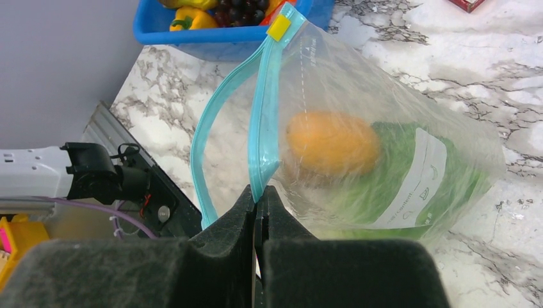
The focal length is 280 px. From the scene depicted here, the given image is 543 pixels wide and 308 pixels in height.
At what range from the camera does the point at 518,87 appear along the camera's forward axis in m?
0.286

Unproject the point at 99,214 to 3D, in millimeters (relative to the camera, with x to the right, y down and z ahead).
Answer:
(-376, 127, 594)

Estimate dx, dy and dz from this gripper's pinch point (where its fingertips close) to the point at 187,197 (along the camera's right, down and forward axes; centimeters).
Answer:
(-14.2, 5.5, 33.4)

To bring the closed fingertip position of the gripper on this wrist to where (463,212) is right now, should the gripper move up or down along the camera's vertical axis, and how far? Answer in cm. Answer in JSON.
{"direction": "down", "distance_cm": 3.9}

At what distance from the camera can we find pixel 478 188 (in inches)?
10.63

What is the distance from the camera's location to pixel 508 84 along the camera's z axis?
291 millimetres

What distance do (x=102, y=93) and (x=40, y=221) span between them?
0.368 meters

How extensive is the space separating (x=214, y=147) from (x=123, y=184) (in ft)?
0.557

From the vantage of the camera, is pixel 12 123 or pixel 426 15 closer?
pixel 426 15

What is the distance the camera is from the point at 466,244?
28.4 centimetres

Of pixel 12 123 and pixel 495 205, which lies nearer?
pixel 495 205

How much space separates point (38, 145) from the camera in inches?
25.11

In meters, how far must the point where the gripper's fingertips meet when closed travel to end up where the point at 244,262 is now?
0.080

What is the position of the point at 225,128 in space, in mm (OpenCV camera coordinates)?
(-81, -46, 470)

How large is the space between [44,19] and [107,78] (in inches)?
6.33

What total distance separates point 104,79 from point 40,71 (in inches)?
4.83

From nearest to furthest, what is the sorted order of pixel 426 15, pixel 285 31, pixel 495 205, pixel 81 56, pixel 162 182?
pixel 285 31 < pixel 495 205 < pixel 426 15 < pixel 162 182 < pixel 81 56

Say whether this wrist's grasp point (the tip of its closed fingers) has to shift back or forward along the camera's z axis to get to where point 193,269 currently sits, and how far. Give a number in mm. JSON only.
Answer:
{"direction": "back", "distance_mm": 112}

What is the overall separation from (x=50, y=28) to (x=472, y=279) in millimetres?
787

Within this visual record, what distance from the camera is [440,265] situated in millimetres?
291

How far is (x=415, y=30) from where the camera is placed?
34.8 centimetres

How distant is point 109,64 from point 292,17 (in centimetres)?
64.4

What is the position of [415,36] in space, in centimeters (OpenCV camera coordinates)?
(17.9, -15.0, 34.7)

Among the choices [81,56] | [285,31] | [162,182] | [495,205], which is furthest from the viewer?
[81,56]

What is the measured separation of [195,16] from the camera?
0.438m

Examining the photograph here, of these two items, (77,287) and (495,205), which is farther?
(495,205)

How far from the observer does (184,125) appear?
521mm
